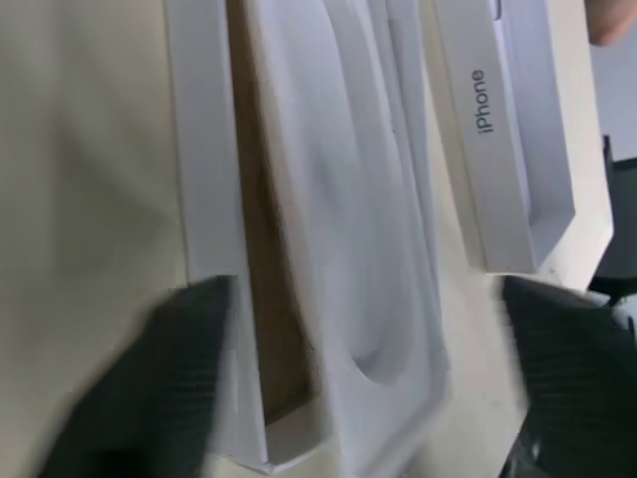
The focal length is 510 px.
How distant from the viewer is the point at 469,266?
10.93 inches

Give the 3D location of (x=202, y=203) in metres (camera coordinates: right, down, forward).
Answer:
(-0.028, -0.008, 0.122)

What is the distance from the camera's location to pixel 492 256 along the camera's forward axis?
0.284m

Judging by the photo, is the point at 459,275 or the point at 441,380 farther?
the point at 459,275

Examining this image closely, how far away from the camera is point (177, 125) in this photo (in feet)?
0.412

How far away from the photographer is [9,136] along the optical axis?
0.317 ft

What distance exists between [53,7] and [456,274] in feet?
0.710

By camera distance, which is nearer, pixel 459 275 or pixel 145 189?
pixel 145 189

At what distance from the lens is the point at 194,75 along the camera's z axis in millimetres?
120

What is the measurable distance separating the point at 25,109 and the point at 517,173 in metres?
0.232

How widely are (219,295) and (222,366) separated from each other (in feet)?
0.040

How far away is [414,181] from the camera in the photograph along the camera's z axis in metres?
0.174

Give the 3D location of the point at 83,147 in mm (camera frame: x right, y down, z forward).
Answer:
(-50, -19, 108)

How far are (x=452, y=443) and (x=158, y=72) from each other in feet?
0.720

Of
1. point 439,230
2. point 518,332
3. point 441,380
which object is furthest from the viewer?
point 439,230

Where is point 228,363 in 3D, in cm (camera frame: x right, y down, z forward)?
(-1.7, 2.4, 9.6)

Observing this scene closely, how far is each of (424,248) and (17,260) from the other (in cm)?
12.2

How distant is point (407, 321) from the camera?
6.36 inches

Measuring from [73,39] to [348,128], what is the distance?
0.077m

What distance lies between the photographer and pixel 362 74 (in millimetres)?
162

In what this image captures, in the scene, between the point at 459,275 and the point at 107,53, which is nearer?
the point at 107,53

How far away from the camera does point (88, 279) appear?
0.109m

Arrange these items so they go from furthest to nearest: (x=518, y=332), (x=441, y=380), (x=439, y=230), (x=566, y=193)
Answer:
(x=566, y=193) > (x=439, y=230) > (x=441, y=380) > (x=518, y=332)
